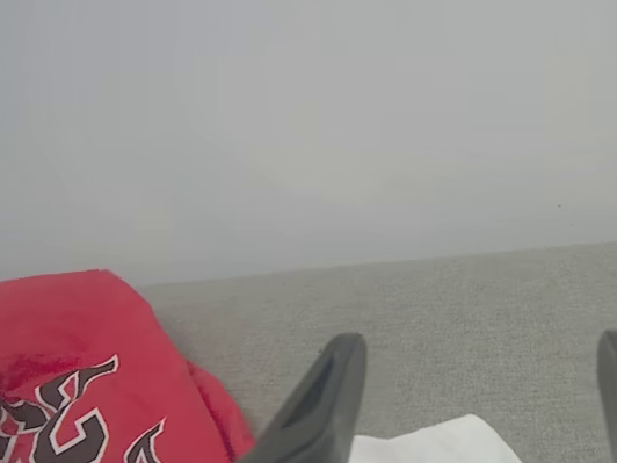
Input: Which one is less deep in the scene, the spot at pixel (98, 427) or the spot at pixel (596, 152)? Answer in a sentence.
Output: The spot at pixel (98, 427) is the nearer one.
Input: How far is the spot at pixel (319, 142) from me, looking through this camera? Answer in a sentence.
Output: It's roughly 581 mm from the lens.
Input: The spot at pixel (398, 277) from the spot at pixel (319, 142), distance? Tell me briefly.
Output: 213 mm
Input: Please identify which of the spot at pixel (398, 277) and the spot at pixel (510, 6) is nearest the camera. Tell me briefly.
Output: Closer: the spot at pixel (398, 277)
Input: What's the camera's distance to the spot at pixel (203, 378)? Tell me briefly.
Output: Maybe 340 mm.
Input: How much distance lies between the spot at pixel (203, 378) and the spot at pixel (510, 6), point to point? Answer in a sentence.
Output: I'd say 387 mm.
Input: What depth would a depth sensor at the camera report for the spot at pixel (259, 407)? Answer in a sentence.
Output: It's about 322 mm away.
